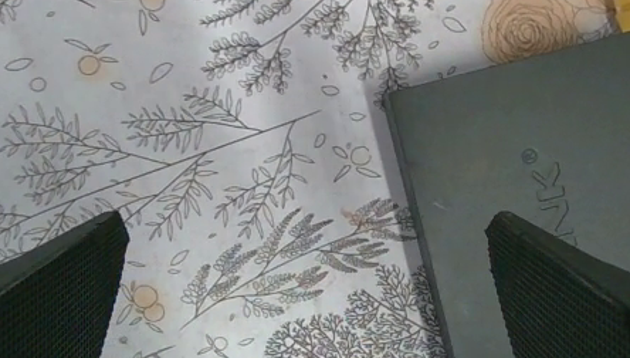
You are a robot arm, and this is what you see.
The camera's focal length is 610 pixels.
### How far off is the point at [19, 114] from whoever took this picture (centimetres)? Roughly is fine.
25 centimetres from the camera.

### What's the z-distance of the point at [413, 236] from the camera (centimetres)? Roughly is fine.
Roughly 25 centimetres.

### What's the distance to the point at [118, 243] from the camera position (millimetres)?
I'd say 147 millimetres.

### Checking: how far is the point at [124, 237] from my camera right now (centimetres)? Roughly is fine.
I'd estimate 15 centimetres.

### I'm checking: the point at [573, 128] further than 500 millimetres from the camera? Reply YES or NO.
NO

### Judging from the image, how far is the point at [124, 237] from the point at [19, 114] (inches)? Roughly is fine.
Around 5 inches.

